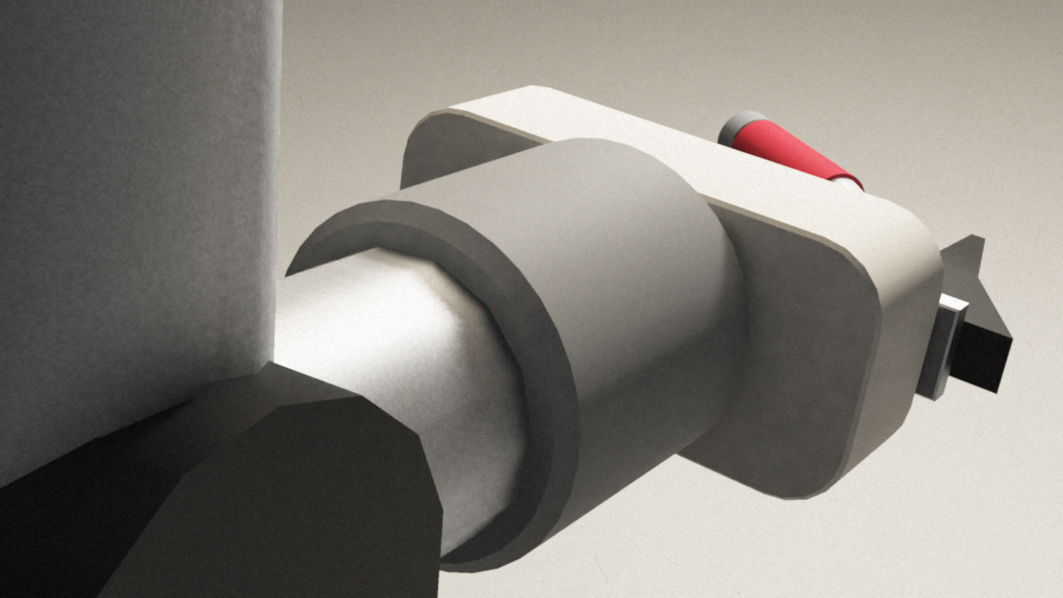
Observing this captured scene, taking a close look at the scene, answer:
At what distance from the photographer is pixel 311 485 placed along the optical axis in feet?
0.60

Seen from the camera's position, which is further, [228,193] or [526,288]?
[526,288]

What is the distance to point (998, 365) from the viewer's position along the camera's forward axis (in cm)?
30.6

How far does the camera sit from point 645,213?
0.893 feet

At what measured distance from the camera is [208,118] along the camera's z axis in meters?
0.17

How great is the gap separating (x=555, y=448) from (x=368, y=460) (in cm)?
5.7

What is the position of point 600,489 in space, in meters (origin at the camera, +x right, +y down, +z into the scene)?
(0.012, 0.032, 0.259)

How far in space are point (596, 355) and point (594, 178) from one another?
0.04 meters

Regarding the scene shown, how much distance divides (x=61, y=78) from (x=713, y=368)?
0.496 feet

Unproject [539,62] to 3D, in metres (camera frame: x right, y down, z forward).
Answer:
(0.007, -0.219, 1.425)

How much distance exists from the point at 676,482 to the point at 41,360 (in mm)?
721

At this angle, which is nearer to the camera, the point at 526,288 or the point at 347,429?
the point at 347,429

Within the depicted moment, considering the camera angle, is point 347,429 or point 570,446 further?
point 570,446

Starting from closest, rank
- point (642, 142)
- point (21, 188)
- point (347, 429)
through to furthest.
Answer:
point (21, 188) < point (347, 429) < point (642, 142)

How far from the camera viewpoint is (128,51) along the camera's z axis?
158mm

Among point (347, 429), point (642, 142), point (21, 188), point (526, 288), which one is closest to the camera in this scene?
point (21, 188)

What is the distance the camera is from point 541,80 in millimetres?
1386

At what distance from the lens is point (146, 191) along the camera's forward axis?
164mm

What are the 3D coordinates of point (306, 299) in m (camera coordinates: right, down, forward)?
(-0.033, 0.000, 0.228)

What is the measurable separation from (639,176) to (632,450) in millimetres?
52

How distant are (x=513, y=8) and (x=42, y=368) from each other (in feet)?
4.66

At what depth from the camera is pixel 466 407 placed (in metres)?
0.23

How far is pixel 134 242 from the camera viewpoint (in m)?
0.17
